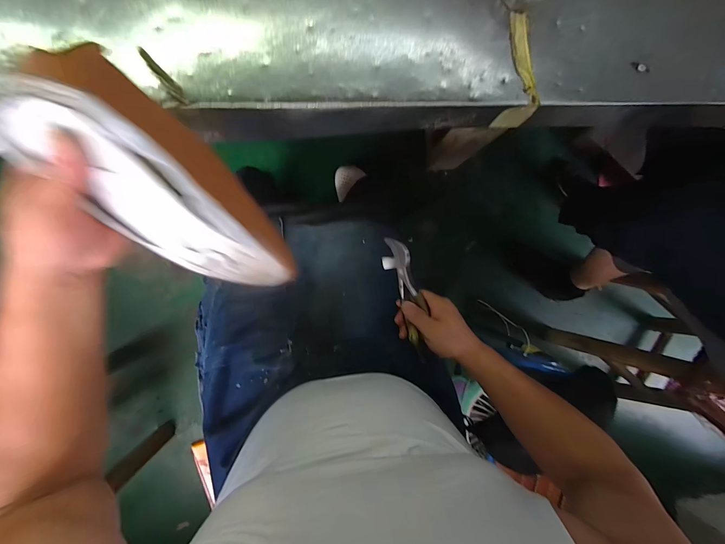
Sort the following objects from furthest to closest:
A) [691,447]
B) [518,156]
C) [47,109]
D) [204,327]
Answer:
[691,447], [518,156], [204,327], [47,109]

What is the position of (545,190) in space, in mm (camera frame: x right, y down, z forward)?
(637, -281, 1137)

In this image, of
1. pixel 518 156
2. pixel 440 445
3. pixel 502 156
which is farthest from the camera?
pixel 518 156

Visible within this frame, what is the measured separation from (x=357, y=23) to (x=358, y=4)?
0.069 feet

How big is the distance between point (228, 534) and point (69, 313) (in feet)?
0.709

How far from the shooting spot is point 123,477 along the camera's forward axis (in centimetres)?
87.6

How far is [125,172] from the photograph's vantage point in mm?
232

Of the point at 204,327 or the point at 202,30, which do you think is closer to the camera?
the point at 202,30

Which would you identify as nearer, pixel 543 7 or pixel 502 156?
pixel 543 7

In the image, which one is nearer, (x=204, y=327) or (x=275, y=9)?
(x=275, y=9)

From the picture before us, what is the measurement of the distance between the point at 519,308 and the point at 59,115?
122.9 centimetres

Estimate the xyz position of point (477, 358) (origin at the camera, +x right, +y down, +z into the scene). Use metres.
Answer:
(0.156, 0.118, 0.446)

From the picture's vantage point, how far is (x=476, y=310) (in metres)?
1.092

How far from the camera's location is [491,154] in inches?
40.19

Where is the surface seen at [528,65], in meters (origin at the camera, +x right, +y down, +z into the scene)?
(0.197, -0.245, 0.388)

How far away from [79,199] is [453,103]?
14.99 inches

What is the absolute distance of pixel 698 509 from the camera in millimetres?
1231

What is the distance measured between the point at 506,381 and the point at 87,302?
1.534 feet

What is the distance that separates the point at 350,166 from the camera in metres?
1.007

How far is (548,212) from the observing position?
45.35 inches

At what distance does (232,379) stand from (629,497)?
0.480 meters

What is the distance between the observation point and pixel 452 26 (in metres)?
0.382

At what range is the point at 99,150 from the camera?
0.217 m
